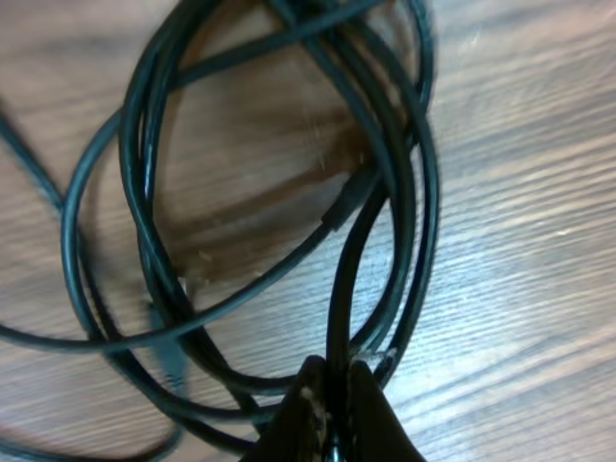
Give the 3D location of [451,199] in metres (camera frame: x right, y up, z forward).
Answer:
(0.050, 0.011, 0.141)

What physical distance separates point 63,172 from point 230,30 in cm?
7.2

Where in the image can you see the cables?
[152, 193]

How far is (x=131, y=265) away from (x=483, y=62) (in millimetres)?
137

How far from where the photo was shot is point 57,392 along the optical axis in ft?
0.60

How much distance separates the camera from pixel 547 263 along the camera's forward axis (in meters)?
0.15

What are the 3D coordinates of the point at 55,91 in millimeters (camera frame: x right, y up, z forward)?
(-75, 42, 131)

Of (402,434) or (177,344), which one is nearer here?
(402,434)

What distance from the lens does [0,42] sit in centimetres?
12.6

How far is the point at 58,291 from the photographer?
0.529 ft

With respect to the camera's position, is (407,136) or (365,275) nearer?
(407,136)

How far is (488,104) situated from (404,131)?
0.093 ft

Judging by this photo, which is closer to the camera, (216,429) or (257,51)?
(257,51)

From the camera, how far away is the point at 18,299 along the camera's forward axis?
163 millimetres

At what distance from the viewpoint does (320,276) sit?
15.5 cm

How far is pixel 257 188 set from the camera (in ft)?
0.47

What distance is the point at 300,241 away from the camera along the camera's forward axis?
0.15m

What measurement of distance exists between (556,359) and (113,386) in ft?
0.62
